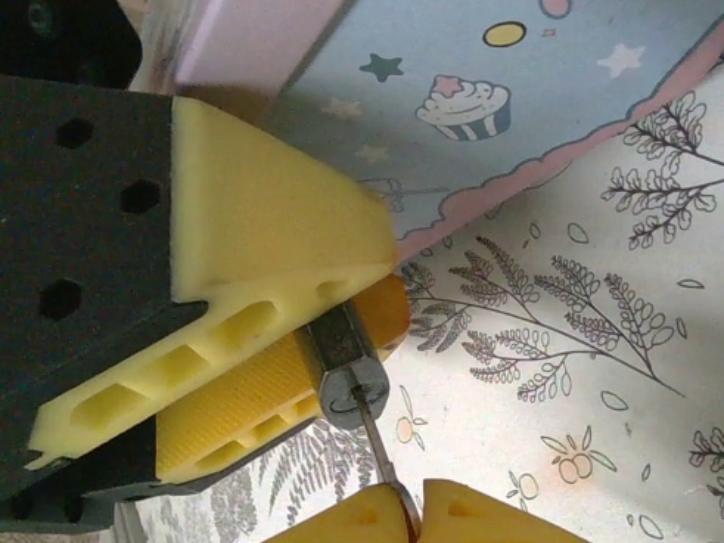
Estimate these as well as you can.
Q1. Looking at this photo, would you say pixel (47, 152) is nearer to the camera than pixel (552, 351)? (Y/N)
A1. Y

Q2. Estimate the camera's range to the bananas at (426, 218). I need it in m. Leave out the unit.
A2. not found

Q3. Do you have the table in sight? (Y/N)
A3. Y

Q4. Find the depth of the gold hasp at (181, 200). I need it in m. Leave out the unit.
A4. not in view

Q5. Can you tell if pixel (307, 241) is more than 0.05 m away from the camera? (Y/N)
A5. Y

